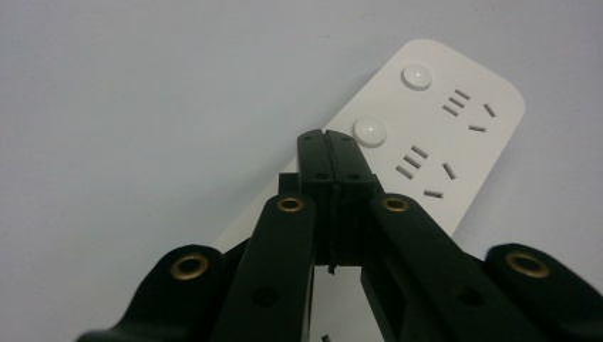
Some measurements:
(1) Before the grasp: does the round white button at (x=415, y=73) fit within a 1 in grip aperture? Yes or no?
Solution: Yes.
